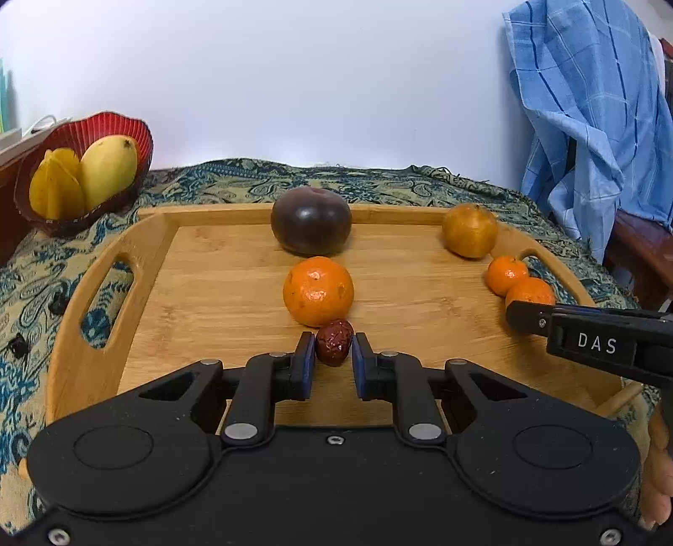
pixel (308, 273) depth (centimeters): 17.8
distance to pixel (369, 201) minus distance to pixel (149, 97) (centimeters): -6.4
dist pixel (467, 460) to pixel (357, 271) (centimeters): 19.8
